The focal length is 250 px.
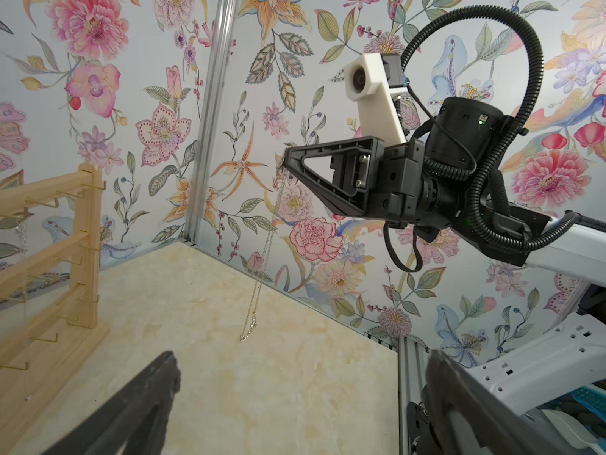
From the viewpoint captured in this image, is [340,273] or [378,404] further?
[340,273]

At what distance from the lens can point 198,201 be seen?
0.851m

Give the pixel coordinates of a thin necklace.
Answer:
[266, 252]

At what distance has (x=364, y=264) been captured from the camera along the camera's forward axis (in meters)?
0.724

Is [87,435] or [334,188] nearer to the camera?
[87,435]

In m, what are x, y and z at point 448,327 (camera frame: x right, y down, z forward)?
(0.388, 0.250, 0.684)

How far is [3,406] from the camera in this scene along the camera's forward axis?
1.068 ft

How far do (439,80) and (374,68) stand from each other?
47.4 cm

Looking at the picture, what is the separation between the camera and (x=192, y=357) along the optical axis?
47.6 centimetres

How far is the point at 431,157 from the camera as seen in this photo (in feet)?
0.834

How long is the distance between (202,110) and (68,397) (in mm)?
680

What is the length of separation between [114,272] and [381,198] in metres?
0.657

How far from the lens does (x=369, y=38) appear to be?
0.598m

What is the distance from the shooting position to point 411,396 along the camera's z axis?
548 millimetres

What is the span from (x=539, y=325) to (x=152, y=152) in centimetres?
103.9

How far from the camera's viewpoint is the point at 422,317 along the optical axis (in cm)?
70.1

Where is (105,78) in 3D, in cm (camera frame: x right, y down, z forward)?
(-39.1, -27.6, 49.8)

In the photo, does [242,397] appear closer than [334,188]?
No
